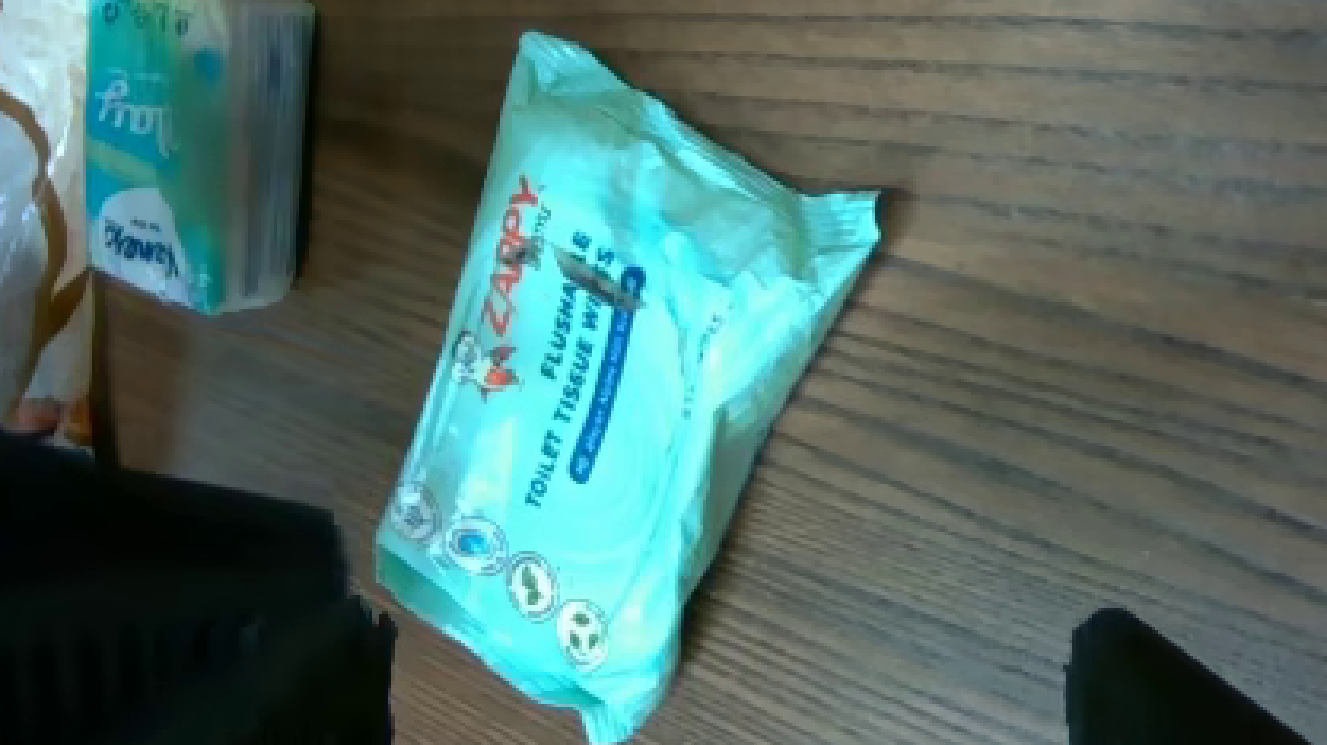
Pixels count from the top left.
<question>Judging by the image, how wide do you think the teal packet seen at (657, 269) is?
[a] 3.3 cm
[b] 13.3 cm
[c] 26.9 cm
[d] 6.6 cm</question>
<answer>[d]</answer>
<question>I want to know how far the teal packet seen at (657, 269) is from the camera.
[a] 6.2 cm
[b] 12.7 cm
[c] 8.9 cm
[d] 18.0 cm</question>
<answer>[d]</answer>
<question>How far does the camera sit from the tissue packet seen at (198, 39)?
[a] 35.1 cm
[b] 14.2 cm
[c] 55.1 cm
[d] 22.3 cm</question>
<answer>[d]</answer>
